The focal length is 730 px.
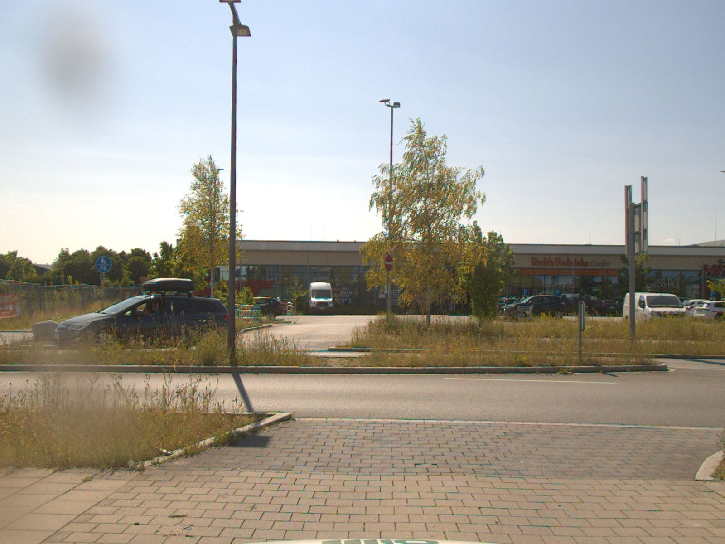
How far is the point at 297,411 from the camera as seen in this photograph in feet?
30.0

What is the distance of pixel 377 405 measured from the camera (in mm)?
10353

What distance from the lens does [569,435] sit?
8.29 metres

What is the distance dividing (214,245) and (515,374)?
17946mm

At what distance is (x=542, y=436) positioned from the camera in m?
8.15

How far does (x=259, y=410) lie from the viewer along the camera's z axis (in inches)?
387

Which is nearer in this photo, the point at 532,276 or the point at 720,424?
the point at 720,424

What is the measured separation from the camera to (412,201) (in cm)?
2871

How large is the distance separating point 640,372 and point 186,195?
67.6ft

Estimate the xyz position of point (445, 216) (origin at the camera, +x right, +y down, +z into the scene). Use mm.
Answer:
(3439, -2211, 30583)

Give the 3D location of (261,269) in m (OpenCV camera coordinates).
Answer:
(-10.25, -0.27, 73.58)

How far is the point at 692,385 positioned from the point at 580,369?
7.72ft

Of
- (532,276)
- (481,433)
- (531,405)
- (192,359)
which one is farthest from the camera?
(532,276)

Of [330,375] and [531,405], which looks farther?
[330,375]

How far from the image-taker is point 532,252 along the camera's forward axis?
234 feet

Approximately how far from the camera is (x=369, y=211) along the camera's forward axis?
29287mm

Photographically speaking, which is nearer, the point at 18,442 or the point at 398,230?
the point at 18,442

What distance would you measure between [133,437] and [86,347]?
8.28 meters

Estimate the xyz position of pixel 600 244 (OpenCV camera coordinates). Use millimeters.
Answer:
(22934, -2550, 71226)

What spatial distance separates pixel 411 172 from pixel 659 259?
181 ft

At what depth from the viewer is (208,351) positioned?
1410 centimetres

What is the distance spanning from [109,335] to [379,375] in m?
7.43

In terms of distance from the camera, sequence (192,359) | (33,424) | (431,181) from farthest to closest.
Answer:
(431,181)
(192,359)
(33,424)
